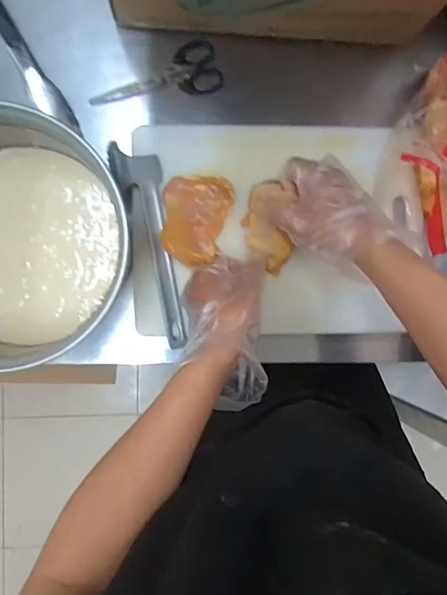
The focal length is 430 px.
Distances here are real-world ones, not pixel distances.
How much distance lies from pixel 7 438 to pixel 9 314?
3.277 ft

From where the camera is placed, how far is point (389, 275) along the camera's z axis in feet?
1.26

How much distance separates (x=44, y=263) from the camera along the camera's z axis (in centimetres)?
50.5

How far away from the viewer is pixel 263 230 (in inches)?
19.59

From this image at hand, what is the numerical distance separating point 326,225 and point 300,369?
0.20 m

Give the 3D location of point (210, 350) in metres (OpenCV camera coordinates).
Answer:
(-0.012, 0.049, 0.392)

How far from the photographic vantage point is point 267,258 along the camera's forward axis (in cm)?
49.8

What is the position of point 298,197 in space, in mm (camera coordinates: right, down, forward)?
(81, -107, 459)

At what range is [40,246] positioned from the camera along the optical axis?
1.650 feet

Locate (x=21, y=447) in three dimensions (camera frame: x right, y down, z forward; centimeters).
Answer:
(-61.8, 46.1, 130.8)

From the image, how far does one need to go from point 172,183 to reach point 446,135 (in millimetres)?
306

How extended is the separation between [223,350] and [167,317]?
12.7 cm

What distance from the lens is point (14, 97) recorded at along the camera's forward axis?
500 millimetres

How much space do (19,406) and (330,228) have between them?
1.20m

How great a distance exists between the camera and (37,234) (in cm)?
50.1

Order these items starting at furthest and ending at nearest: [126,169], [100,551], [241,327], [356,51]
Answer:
[356,51], [126,169], [241,327], [100,551]

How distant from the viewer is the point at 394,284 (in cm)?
38.3

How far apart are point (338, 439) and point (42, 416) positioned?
1181 millimetres

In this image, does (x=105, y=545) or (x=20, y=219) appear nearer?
(x=105, y=545)

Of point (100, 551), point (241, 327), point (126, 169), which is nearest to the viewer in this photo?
point (100, 551)

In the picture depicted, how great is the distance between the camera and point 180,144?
0.50m

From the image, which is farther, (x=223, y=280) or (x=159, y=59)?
(x=159, y=59)

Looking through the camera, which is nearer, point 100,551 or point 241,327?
point 100,551
